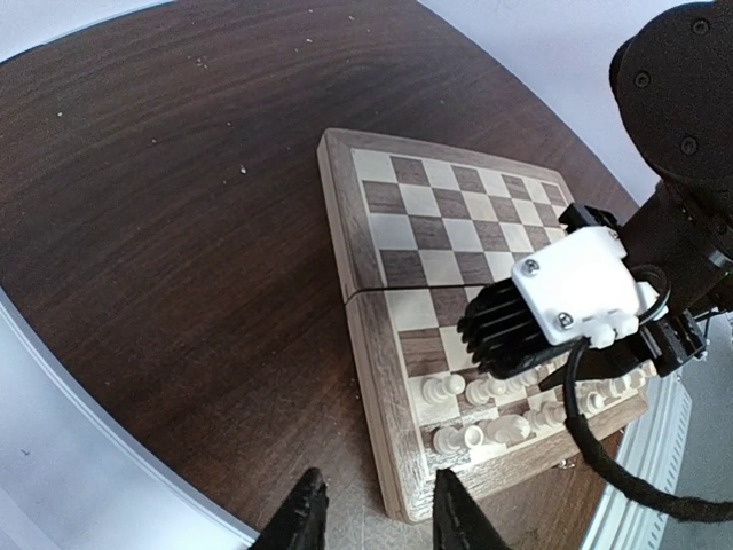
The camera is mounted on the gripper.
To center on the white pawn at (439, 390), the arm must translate right.
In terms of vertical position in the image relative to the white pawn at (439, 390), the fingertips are further down.
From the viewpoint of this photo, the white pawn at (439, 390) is 23 cm away.
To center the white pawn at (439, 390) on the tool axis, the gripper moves 4 cm right and 6 cm down.
